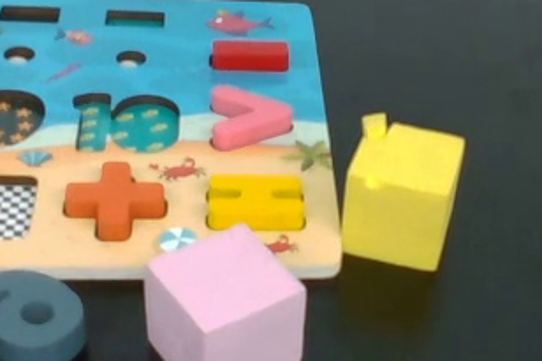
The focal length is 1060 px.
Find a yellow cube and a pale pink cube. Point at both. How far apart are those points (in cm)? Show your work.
Yellow cube: pixel (403, 175), depth ~ 32.1 cm
Pale pink cube: pixel (227, 307), depth ~ 26.8 cm
Offset across the image ~ 6.0 cm
Depth offset = 32.1 - 26.8 = 5.3 cm
Straight-line distance = sqrt(offset across the image**2 + depth offset**2) = sqrt(6.0**2 + 5.3**2) = 8.0 cm
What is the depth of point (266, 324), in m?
0.273
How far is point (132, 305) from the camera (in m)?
0.305
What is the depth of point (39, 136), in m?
0.363
